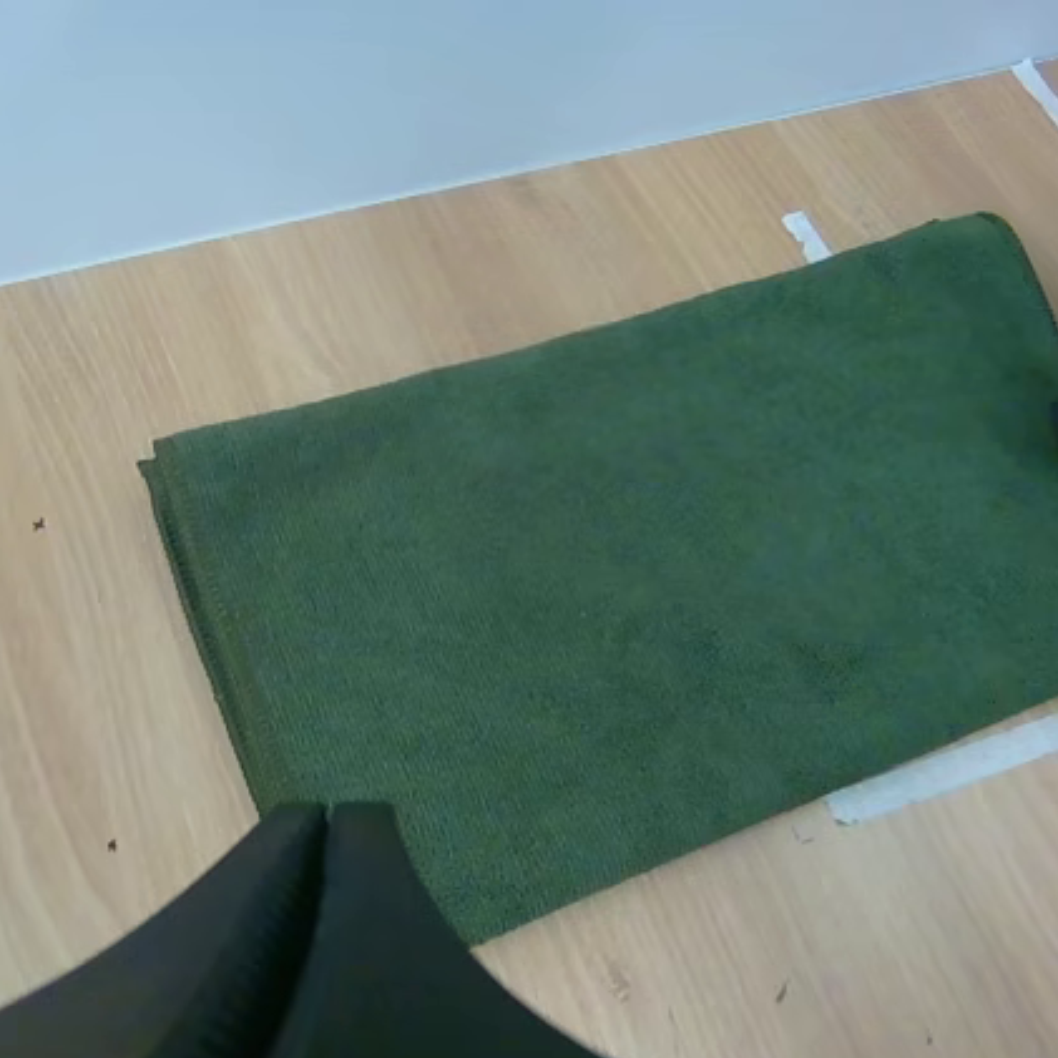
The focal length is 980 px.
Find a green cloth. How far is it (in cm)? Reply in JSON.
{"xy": [601, 596], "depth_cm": 33.8}
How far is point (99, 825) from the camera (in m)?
0.304
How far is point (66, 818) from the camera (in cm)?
30.5
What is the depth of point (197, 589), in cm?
33.1
